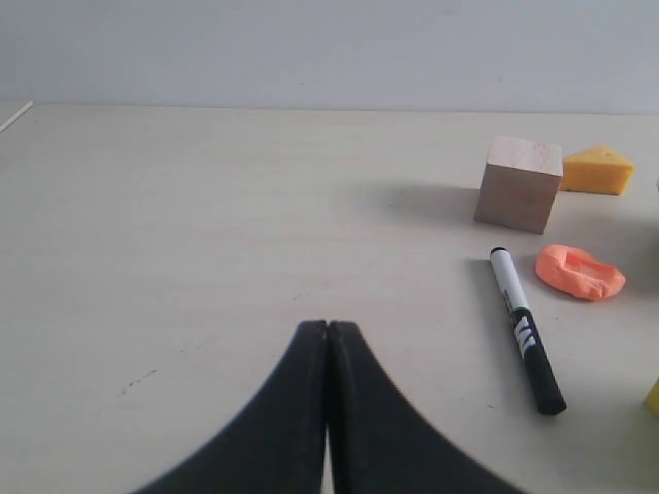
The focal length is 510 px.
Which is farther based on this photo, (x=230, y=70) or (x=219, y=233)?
(x=230, y=70)

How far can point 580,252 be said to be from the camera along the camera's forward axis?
1.354 ft

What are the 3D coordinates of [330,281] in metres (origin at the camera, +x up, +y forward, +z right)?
(-0.045, 0.395, 0.002)

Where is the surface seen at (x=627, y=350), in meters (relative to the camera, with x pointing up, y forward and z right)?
(-0.086, 0.347, 0.203)

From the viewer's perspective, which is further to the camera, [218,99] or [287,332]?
[218,99]

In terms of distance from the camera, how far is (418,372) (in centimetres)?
32.7

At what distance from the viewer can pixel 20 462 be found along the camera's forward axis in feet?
0.894

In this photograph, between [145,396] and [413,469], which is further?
[145,396]

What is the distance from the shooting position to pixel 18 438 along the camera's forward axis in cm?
28.3

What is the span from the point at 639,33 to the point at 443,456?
0.708 meters

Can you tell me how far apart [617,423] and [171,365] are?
273mm

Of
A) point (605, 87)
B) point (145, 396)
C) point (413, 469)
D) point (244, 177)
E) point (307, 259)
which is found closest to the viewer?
point (413, 469)

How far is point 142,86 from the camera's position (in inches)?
25.50

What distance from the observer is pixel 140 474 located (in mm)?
269

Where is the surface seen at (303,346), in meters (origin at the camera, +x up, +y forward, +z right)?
(-0.024, 0.100, -0.005)

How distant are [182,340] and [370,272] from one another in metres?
0.151

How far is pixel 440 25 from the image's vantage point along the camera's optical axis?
0.607m

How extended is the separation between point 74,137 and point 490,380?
0.508m

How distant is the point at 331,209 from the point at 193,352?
0.641 ft

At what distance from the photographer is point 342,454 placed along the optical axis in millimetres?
77

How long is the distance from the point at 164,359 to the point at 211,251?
11.2 centimetres

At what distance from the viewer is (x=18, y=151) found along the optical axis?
0.551 metres

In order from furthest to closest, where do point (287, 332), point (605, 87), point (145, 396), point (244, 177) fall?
point (605, 87) > point (244, 177) > point (287, 332) > point (145, 396)
